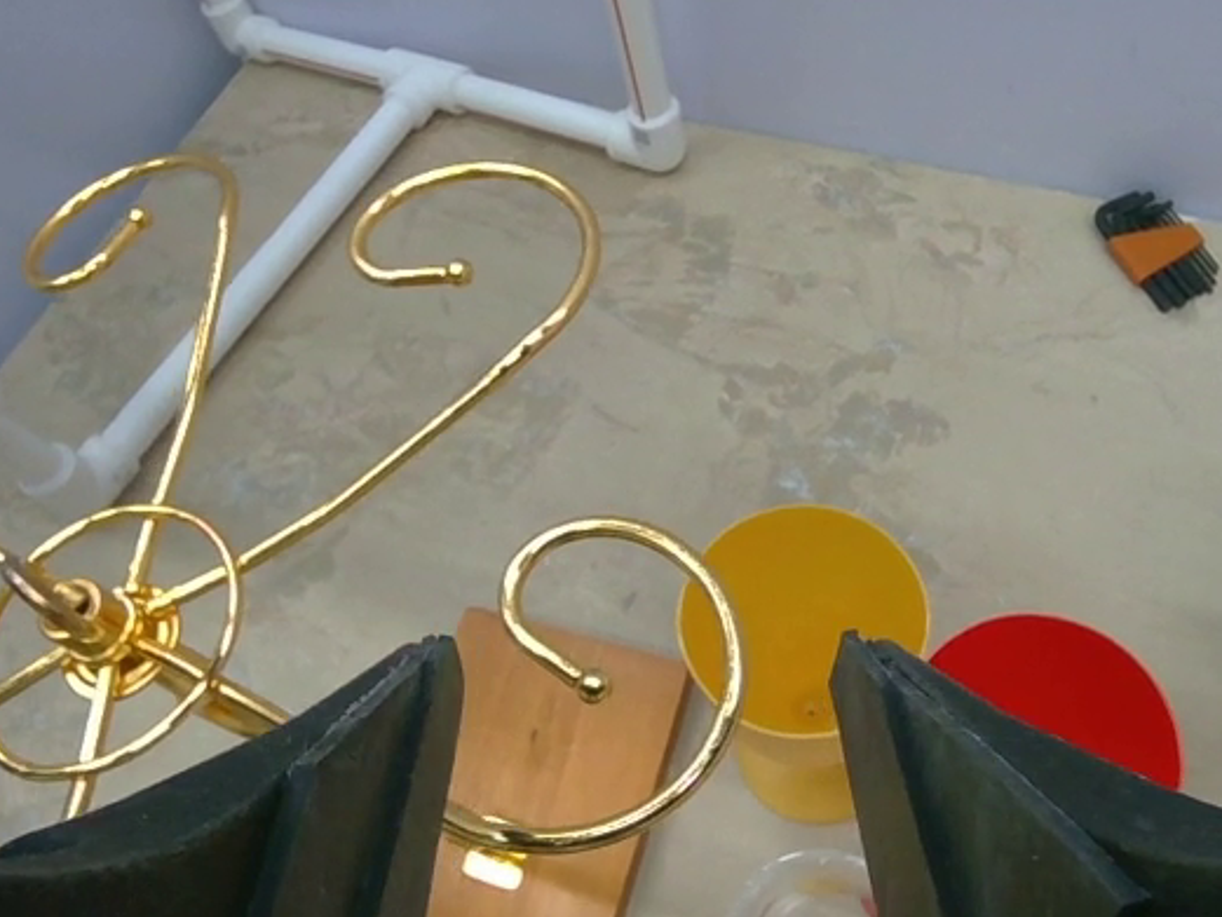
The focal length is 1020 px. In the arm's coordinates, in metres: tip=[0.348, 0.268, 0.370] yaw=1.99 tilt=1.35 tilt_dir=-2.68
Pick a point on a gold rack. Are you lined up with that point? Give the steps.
Gold rack: at (116, 650)
Where the gripper would land if it went straight down: (794, 907)
Gap right in the image ≈ -0.113 m
Gap up in the image ≈ 0.014 m
Image right, in the arm's axes = (cos(yaw), sin(yaw)) = (cos(1.99), sin(1.99)) = (-0.407, 0.913)
Image up, in the arm's axes = (-sin(yaw), cos(yaw)) = (-0.913, -0.407)
Move = gap right × image right + gap up × image up = -0.113 × (-0.407, 0.913) + 0.014 × (-0.913, -0.407) = (0.033, -0.109) m
Goal = tip + move = (0.348, 0.268) + (0.033, -0.109) = (0.381, 0.159) m
Length of the move = √(0.033² + (-0.109)²) = 0.114 m
Lined up (within 0.02 m)? 0.114 ≥ 0.02, so no
